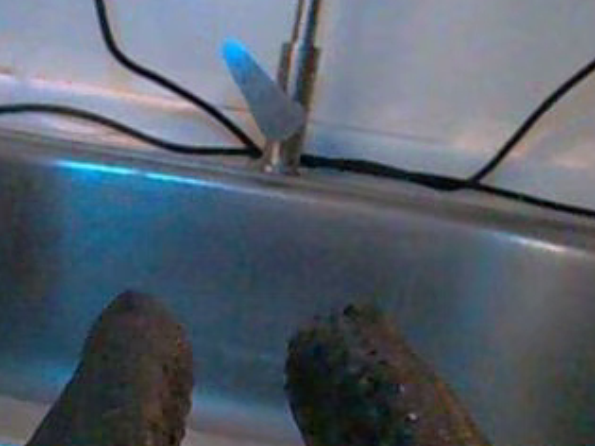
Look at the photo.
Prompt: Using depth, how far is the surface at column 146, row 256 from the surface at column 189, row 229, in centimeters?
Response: about 3.3 centimeters

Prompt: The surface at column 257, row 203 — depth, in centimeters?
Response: about 48.8 centimeters

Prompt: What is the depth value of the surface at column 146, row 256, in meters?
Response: about 0.482 meters

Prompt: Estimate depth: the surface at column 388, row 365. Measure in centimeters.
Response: about 8.6 centimeters

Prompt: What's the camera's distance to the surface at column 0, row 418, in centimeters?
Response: about 13.5 centimeters

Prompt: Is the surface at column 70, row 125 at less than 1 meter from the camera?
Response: yep

